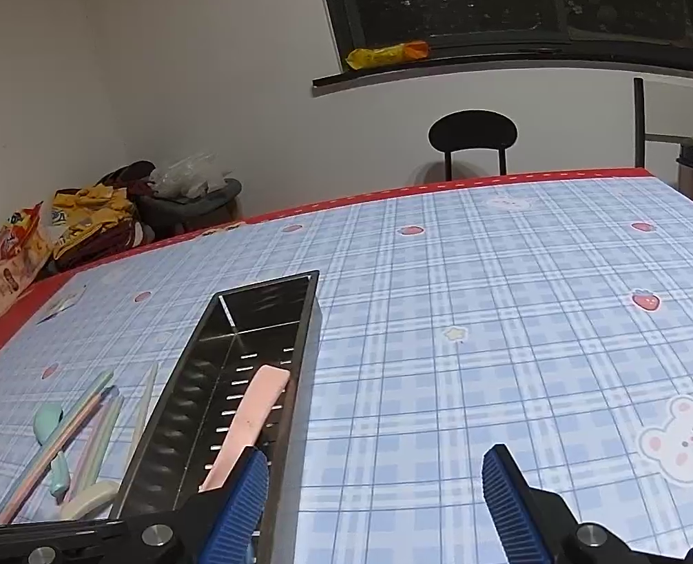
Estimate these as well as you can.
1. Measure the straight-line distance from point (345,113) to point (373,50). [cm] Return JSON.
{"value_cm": 22.4}
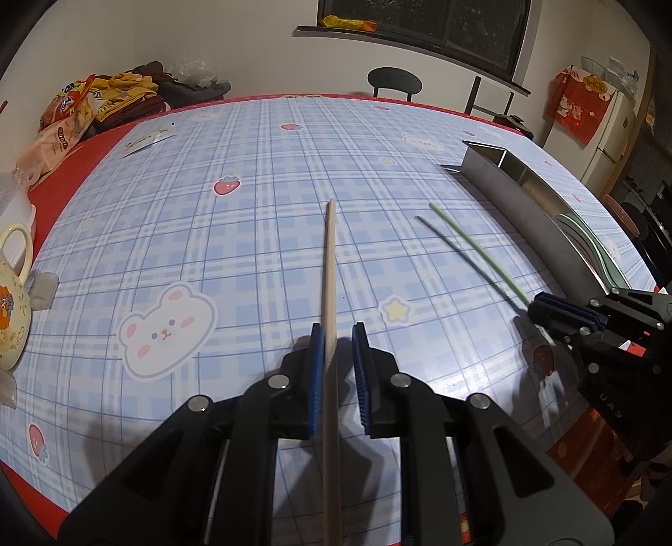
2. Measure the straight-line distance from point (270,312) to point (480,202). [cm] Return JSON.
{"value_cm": 23.8}
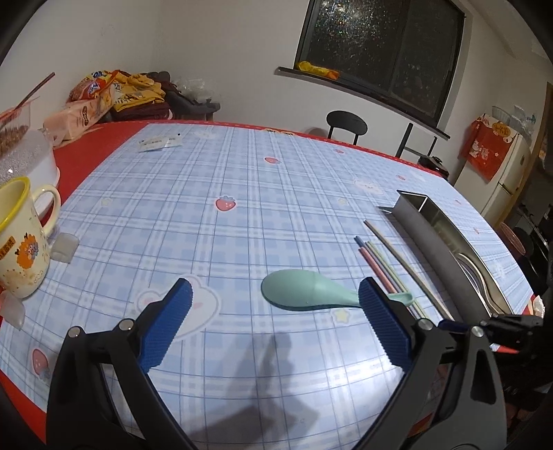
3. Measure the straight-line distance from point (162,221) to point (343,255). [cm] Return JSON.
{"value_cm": 20.0}
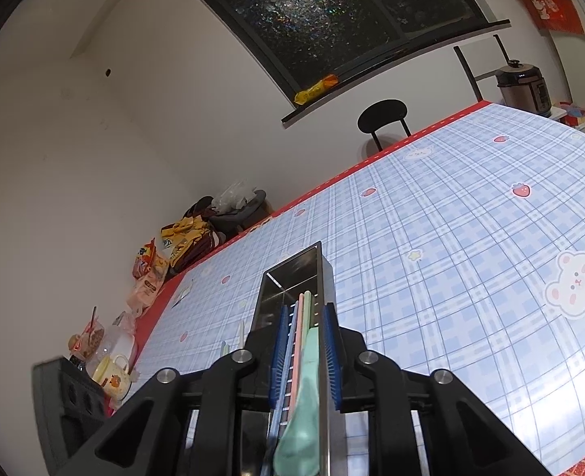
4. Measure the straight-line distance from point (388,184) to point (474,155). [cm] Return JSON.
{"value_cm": 16.4}
